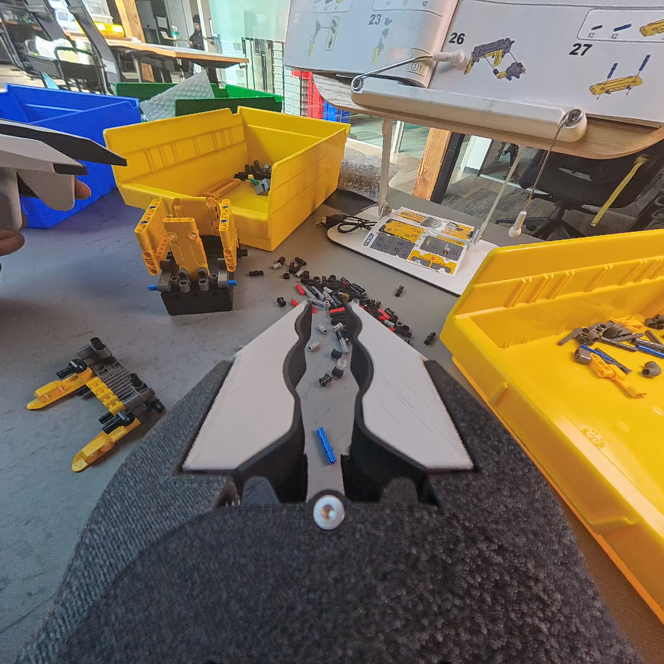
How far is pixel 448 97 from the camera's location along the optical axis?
0.245 m

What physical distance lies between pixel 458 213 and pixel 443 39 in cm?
29.6

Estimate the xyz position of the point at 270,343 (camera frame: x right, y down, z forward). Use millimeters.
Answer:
(-23, 4, 103)

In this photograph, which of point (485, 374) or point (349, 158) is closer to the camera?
point (485, 374)

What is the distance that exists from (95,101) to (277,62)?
560.8 cm

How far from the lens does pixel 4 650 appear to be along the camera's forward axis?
0.375ft

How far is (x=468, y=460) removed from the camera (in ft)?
0.212

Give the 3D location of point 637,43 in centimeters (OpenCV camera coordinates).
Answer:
(22.1, -20.9, 20.2)

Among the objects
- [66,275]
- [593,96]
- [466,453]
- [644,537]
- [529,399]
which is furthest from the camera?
[66,275]

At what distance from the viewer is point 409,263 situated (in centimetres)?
35.4

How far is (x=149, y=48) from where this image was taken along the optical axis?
2491mm

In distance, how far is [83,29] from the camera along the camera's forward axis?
225.4 cm

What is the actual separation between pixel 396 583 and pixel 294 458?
0.121 feet

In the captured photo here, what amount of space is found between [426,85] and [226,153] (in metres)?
0.367

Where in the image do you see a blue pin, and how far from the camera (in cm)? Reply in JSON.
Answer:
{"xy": [325, 445], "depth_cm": 18.0}

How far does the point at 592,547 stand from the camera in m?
0.157

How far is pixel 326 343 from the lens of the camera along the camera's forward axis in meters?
0.251

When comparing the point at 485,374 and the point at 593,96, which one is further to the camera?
the point at 593,96
